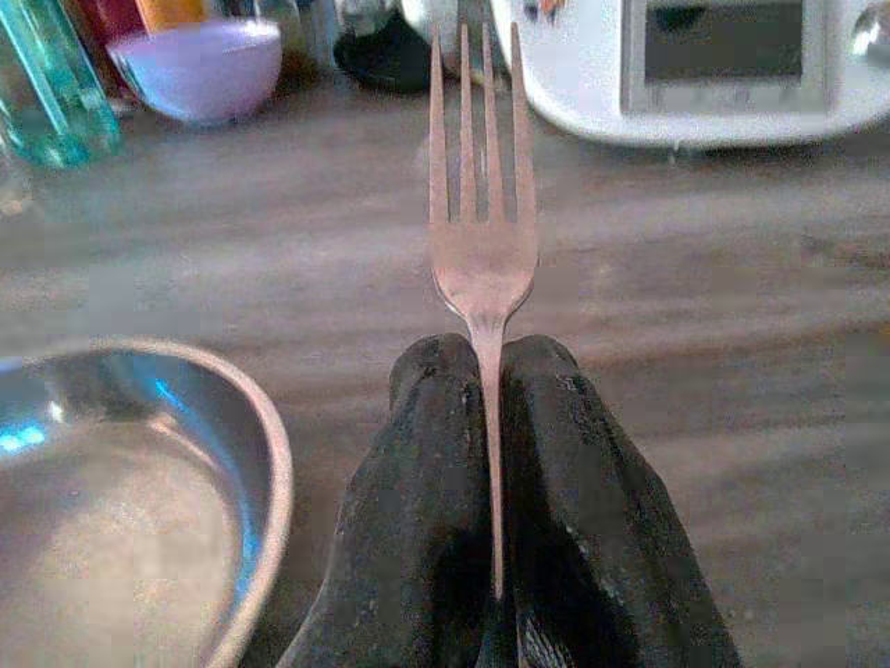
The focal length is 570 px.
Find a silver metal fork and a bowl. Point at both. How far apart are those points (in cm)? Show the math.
Silver metal fork: at (483, 258), depth: about 11.3 cm
Bowl: at (205, 80), depth: about 44.1 cm
Difference across the image: about 26.5 cm
Depth difference = 44.1 - 11.3 = 32.8 cm
Total distance = sqrt(difference across the image^2 + depth difference^2) = sqrt(26.5^2 + 32.8^2) = 42.2 cm
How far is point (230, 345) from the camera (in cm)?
23.1
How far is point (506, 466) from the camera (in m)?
0.075
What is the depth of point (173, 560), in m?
0.149
